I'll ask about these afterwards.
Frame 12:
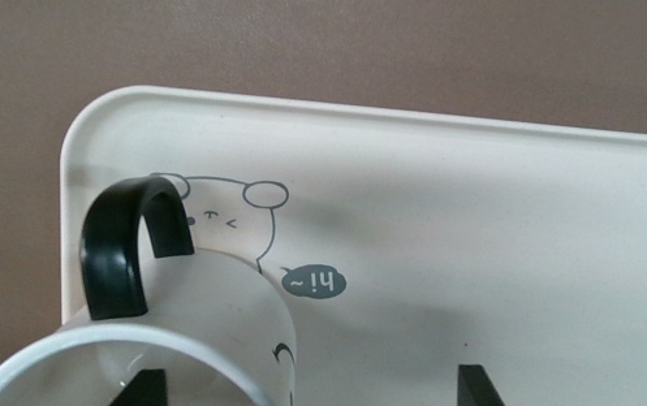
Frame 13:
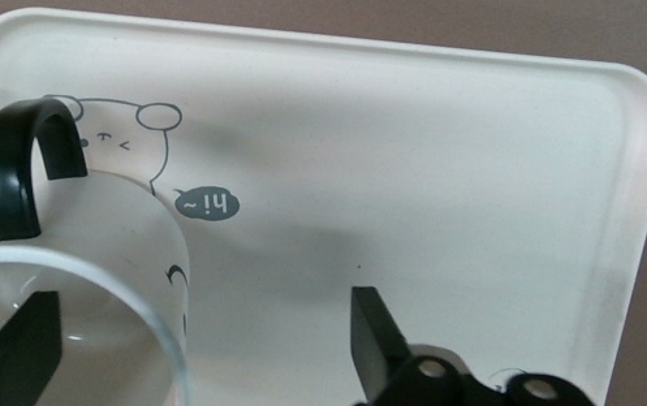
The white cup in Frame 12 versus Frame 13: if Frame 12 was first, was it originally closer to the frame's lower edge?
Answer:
yes
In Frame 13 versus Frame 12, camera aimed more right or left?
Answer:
right
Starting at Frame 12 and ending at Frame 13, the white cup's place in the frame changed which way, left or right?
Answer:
left
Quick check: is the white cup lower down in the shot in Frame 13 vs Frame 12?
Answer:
no
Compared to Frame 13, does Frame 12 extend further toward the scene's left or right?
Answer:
left
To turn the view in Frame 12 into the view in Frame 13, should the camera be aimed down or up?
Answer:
down
